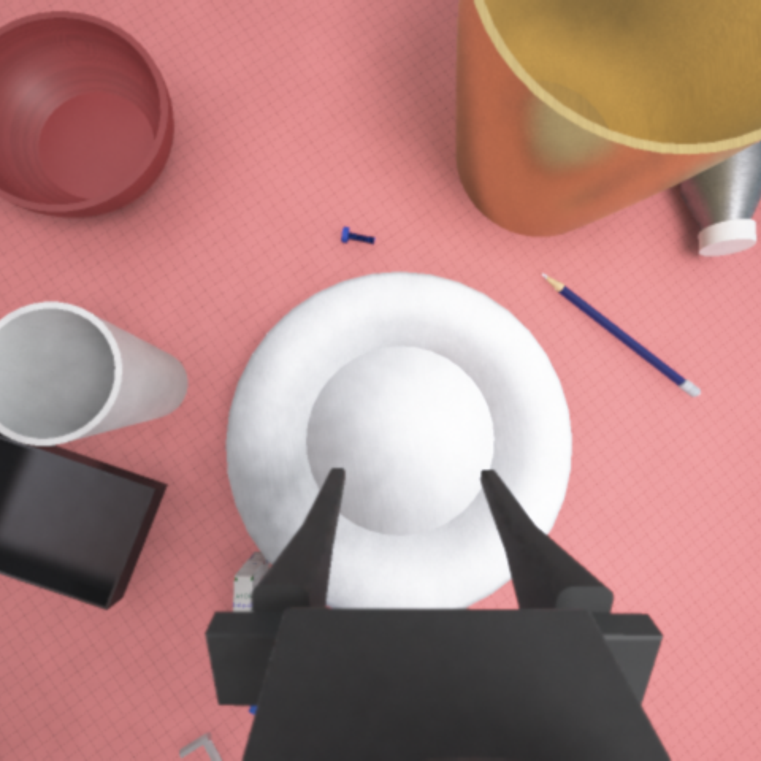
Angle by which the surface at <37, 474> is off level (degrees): 0
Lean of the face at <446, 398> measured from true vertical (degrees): 90
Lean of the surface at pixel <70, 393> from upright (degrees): 7
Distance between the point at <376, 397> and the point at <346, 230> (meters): 0.118
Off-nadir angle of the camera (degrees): 4
